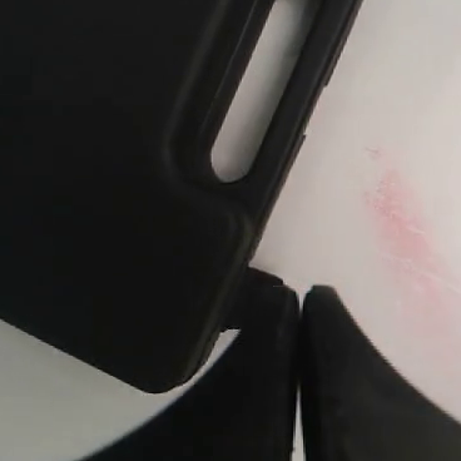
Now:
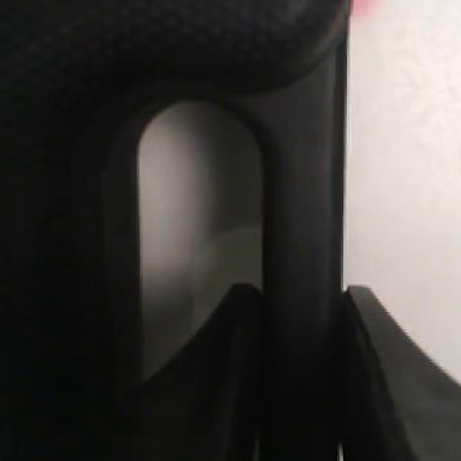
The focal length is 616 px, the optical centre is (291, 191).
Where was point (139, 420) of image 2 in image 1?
on the gripper
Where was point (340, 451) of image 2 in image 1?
on the gripper
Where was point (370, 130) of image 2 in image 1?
out of view
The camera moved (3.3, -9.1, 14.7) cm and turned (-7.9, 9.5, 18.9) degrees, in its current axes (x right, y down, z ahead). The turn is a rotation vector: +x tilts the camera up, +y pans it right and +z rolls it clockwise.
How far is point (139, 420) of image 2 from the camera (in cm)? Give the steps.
In image 1: it moves with the camera, so can't triangulate
Depth by eye ≈ 7.0 cm
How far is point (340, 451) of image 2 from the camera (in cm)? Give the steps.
In image 1: it moves with the camera, so can't triangulate
Depth by eye ≈ 6.2 cm
